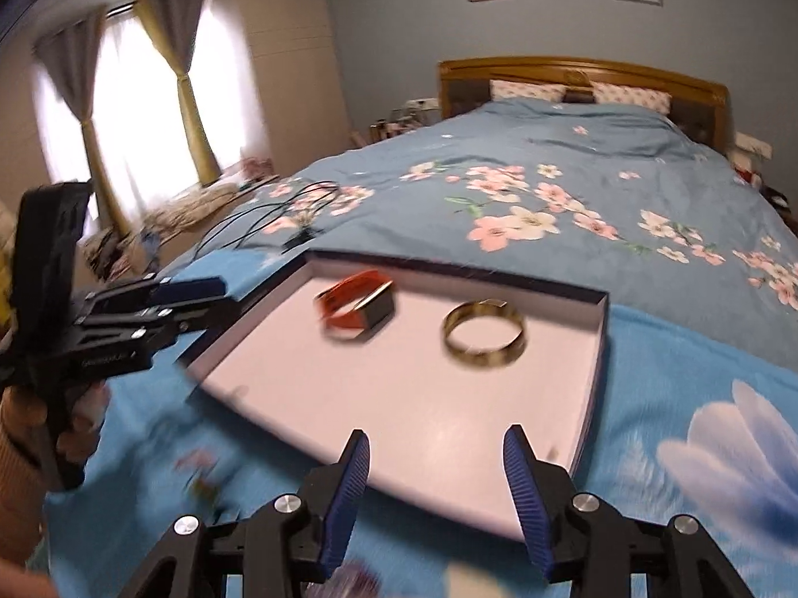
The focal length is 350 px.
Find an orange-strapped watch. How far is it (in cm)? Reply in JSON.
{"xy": [380, 296], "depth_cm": 27.8}
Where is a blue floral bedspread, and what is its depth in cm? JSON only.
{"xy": [593, 195], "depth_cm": 68.6}
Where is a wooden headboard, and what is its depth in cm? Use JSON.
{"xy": [456, 76], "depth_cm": 177.4}
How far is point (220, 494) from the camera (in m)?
0.18
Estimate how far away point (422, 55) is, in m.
1.81
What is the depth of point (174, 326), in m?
0.15
